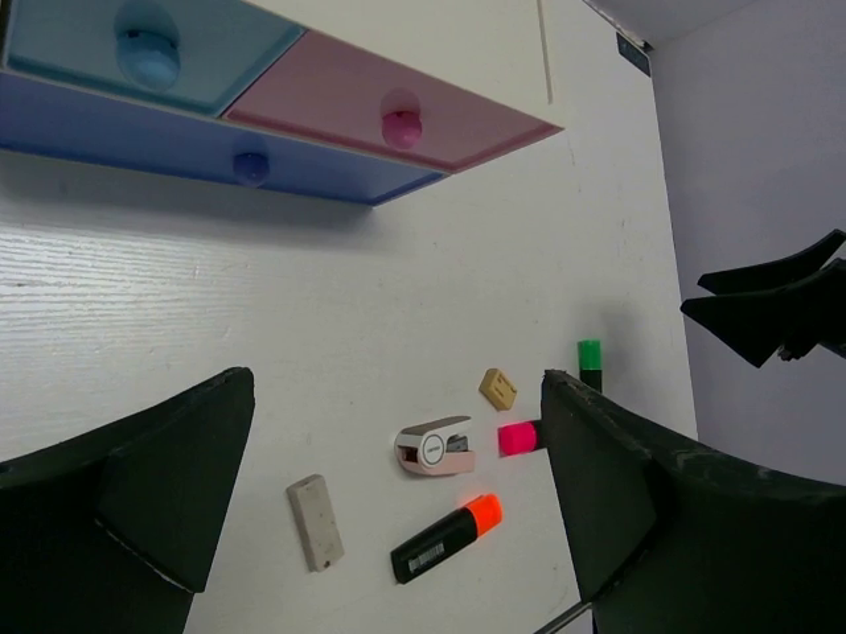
Prompt: Looking at the pink knob at (x=401, y=126), how wide is it in centimetres? Answer in a sentence.
Response: The true width of the pink knob at (x=401, y=126) is 1.9 cm.

Prompt: the eraser at (x=309, y=494), width
Report lengths in centimetres. Answer in a sentence.
Response: A gripper closing on the eraser at (x=309, y=494) needs an opening of about 2.3 cm.

Prompt: What is the maximum extent of the eraser at (x=309, y=494) in centimetres? Answer in a sentence.
Response: A ruler laid along the eraser at (x=309, y=494) would read about 5.7 cm.

Prompt: Between the eraser at (x=309, y=494) and the light-blue drawer at (x=177, y=53), what's closest to the camera? Answer in a sentence.
Response: Between the eraser at (x=309, y=494) and the light-blue drawer at (x=177, y=53), the one more in the foreground is the light-blue drawer.

